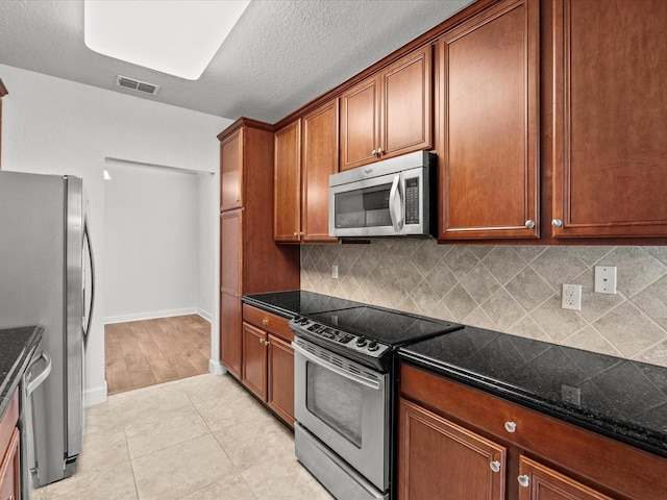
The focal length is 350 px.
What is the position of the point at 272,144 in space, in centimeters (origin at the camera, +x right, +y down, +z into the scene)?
(-57, -99, 328)

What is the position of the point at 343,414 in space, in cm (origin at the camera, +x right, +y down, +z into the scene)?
(5, 90, 191)

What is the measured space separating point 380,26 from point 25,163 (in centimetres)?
282

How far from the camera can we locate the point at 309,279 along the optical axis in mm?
3406

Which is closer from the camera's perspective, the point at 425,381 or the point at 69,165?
the point at 425,381

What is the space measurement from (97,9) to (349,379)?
243 centimetres

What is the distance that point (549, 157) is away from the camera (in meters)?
1.38

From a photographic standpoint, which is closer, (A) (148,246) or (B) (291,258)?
(B) (291,258)

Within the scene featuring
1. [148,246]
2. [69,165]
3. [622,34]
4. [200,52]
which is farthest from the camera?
[148,246]

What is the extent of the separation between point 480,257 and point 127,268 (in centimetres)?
579

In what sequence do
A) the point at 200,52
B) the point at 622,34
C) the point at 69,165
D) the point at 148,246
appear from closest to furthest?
the point at 622,34 < the point at 200,52 < the point at 69,165 < the point at 148,246

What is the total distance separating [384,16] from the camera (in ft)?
6.61

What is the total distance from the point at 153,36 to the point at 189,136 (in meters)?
1.36

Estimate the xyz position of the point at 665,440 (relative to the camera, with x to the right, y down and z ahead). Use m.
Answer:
(0.84, 0.48, 0.88)

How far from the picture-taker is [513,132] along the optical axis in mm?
1488

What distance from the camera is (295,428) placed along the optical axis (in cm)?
229

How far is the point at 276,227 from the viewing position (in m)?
3.25

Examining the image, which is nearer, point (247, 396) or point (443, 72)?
point (443, 72)

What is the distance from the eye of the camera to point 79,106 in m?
2.92

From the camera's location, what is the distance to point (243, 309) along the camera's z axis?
3.13m

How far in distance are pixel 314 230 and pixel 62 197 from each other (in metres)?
1.61

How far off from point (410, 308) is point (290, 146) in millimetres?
1709

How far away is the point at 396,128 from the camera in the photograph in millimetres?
2010
